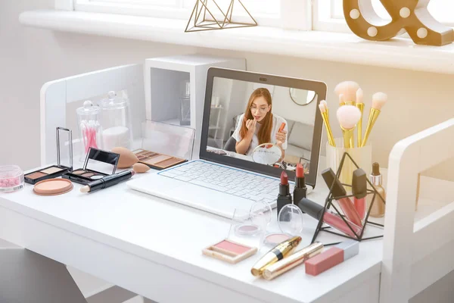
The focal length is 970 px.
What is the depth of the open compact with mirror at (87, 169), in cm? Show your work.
Opposite edges: (64, 173), (115, 173)
Physical span ≈ 10.9 cm
Apparent span = 115 - 64 = 51 px
Depth = focal length · physical span / apparent span = 970 · 10.9 / 51 = 207.3 cm
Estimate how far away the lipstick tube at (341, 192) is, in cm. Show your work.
Opposite edges: (325, 169), (360, 227)
Physical span ≈ 12.1 cm
Apparent span = √((360 - 325)² + (227 - 169)²) = 68 px
Depth = focal length · physical span / apparent span = 970 · 12.1 / 68 = 172.6 cm
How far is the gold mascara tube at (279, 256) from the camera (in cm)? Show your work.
Opposite edges: (251, 273), (300, 236)
Physical span ≈ 10.4 cm
Apparent span = √((300 - 251)² + (273 - 236)²) = 61 px
Depth = focal length · physical span / apparent span = 970 · 10.4 / 61 = 165.4 cm
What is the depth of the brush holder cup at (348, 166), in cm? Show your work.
Opposite edges: (341, 138), (341, 182)
Physical span ≈ 8.5 cm
Apparent span = 182 - 138 = 44 px
Depth = focal length · physical span / apparent span = 970 · 8.5 / 44 = 187.4 cm
